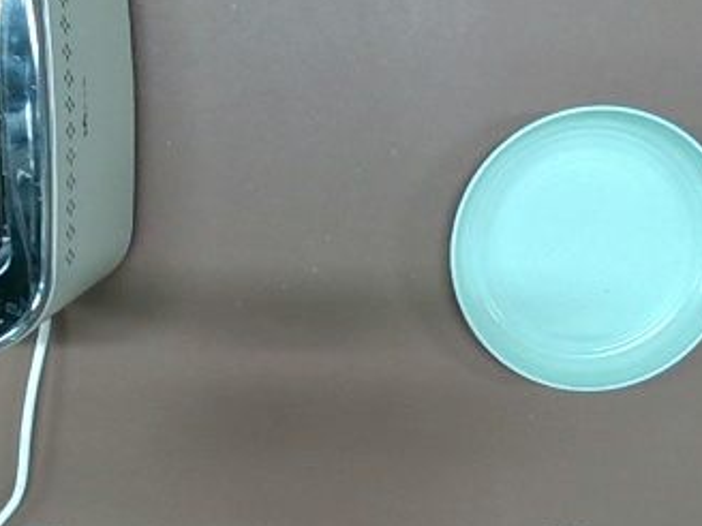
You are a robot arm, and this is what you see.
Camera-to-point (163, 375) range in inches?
23.7
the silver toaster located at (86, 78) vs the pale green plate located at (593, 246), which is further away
pale green plate
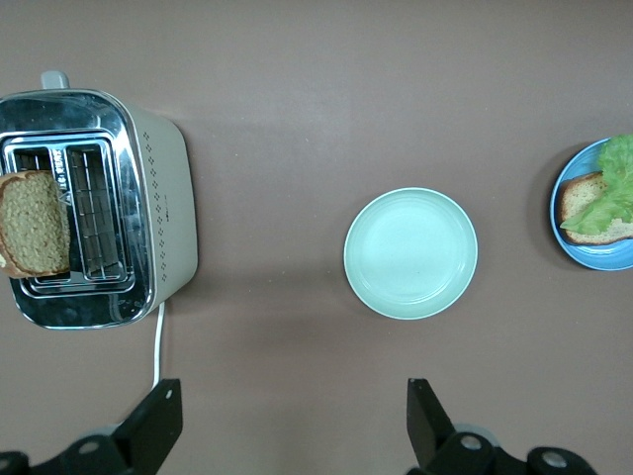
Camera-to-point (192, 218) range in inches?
21.6
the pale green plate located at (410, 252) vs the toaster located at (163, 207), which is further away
pale green plate
